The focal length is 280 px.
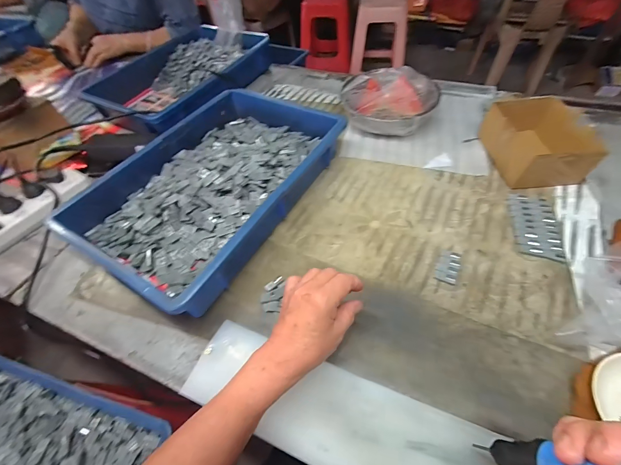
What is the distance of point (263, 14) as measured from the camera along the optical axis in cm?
208.0

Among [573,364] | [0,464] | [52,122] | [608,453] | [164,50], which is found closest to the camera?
[608,453]

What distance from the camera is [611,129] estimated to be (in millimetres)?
565

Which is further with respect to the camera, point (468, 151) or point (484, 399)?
point (468, 151)

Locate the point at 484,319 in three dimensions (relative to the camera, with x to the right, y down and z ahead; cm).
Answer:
(22.4, 11.2, 36.3)

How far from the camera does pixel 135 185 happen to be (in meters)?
0.525

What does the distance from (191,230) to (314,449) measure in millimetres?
341

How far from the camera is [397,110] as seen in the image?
586mm

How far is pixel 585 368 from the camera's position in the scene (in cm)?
31.0

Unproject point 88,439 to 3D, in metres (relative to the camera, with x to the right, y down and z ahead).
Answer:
(-0.333, 0.311, 0.421)

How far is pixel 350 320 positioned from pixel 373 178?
1.076 feet

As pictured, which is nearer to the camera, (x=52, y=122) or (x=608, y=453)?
(x=608, y=453)

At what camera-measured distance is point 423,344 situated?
13.74 inches

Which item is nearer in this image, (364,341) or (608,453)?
(608,453)

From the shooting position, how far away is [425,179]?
52.7cm

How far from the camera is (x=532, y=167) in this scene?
0.469 m

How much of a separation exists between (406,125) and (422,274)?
311 millimetres

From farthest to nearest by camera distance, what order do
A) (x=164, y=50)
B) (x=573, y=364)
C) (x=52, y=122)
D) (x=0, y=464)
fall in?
1. (x=164, y=50)
2. (x=52, y=122)
3. (x=0, y=464)
4. (x=573, y=364)

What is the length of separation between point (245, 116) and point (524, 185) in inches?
22.82

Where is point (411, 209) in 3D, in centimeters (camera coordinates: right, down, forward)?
(17.4, -4.0, 48.6)

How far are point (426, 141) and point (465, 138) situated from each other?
7.9 cm

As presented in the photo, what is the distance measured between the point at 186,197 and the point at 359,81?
45.1 cm

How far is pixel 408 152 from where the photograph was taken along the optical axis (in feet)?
1.871
